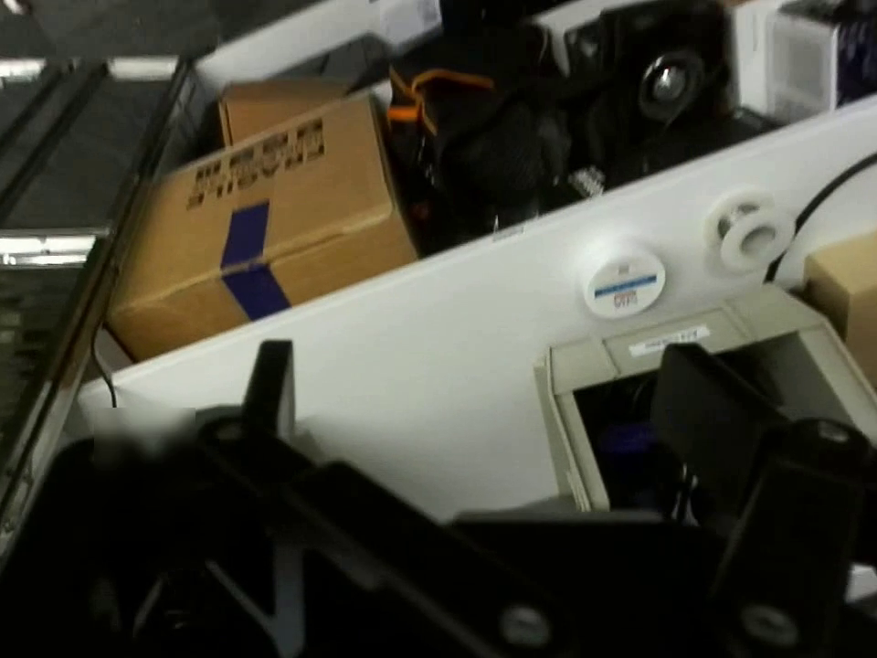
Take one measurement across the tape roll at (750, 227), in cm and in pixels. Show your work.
Physical span ≈ 6.6 cm
Edge pixels: (735, 196), (768, 263)
Span in pixels = √((768 - 735)² + (263 - 196)²) = 75 px
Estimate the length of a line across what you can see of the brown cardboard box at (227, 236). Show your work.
Physical span ≈ 32.1 cm
Edge pixels: (121, 276), (388, 177)
Span in pixels = √((388 - 121)² + (276 - 177)²) = 285 px
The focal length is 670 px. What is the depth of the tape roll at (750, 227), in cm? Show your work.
Depth = focal length × physical span / span in pixels = 670 × 6.6 / 75 = 59.0 cm
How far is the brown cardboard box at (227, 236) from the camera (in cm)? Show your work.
Depth = focal length × physical span / span in pixels = 670 × 32.1 / 285 = 75.5 cm
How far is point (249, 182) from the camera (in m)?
0.838
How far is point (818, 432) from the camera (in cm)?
11.5
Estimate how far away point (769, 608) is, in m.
0.069
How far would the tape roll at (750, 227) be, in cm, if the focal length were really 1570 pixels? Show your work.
Depth = focal length × physical span / span in pixels = 1570 × 6.6 / 75 = 138.2 cm
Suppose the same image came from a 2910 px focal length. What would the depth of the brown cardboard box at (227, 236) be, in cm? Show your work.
Depth = focal length × physical span / span in pixels = 2910 × 32.1 / 285 = 327.8 cm
